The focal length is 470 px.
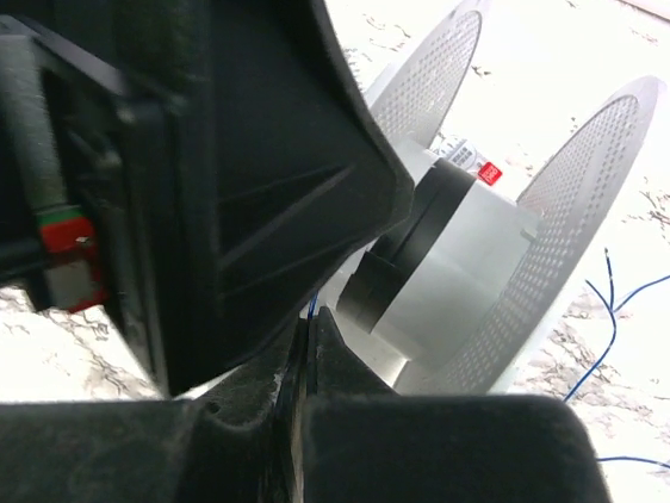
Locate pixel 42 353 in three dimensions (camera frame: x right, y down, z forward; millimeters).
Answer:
(-196, 68, 308)

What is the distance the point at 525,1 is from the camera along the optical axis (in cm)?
33.2

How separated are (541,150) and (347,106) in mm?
267

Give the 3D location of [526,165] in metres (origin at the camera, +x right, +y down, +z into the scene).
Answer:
(0.129, -0.058, 0.314)

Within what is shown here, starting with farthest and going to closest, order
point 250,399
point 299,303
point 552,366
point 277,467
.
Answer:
1. point 552,366
2. point 299,303
3. point 250,399
4. point 277,467

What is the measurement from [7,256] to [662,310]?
348 millimetres

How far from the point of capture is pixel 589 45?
0.325 metres

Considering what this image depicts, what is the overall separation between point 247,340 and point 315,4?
0.184 ft

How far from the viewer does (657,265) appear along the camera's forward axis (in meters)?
0.303

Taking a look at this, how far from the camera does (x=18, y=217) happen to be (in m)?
0.076

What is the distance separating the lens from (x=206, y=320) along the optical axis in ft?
0.237

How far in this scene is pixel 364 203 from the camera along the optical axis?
4.38 inches

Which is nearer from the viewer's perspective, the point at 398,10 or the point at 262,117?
the point at 262,117

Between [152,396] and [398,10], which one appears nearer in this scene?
[152,396]

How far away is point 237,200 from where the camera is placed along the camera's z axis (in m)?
0.081

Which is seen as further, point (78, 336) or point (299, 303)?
point (78, 336)

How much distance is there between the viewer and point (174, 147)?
0.055 m

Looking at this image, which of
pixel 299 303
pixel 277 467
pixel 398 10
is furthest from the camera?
pixel 398 10

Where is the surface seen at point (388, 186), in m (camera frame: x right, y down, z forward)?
(0.013, -0.016, 0.116)

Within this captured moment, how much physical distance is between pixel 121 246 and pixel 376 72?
293 millimetres

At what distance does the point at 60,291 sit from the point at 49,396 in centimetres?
27.7

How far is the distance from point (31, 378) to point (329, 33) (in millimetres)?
329

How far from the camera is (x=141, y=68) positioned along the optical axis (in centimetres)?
5.5
